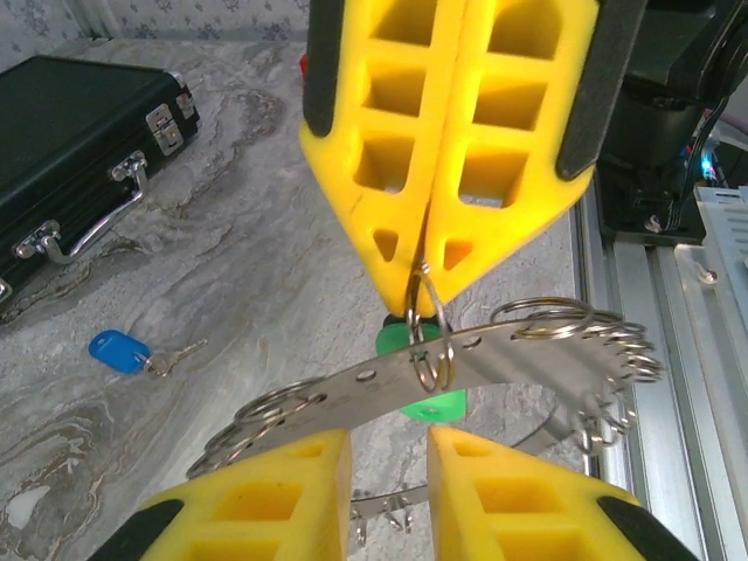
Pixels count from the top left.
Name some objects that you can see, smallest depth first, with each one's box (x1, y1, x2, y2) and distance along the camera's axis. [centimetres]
blue key tag: [89, 330, 151, 375]; 29.8 cm
black briefcase: [0, 56, 199, 307]; 35.7 cm

